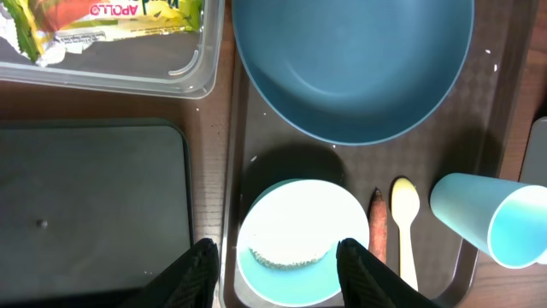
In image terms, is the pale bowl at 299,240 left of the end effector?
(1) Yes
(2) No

(2) No

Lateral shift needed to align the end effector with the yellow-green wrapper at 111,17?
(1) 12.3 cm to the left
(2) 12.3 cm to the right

(1) 12.3 cm to the left

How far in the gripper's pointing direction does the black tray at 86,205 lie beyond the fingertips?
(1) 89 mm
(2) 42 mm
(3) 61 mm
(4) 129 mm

(4) 129 mm

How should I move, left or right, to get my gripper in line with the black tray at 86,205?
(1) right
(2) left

(2) left

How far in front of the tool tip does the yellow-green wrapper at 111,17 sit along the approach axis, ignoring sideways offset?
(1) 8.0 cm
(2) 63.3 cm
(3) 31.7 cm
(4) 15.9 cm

(4) 15.9 cm

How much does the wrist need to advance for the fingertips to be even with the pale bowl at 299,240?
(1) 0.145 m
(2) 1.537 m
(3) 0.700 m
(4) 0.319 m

(1) 0.145 m

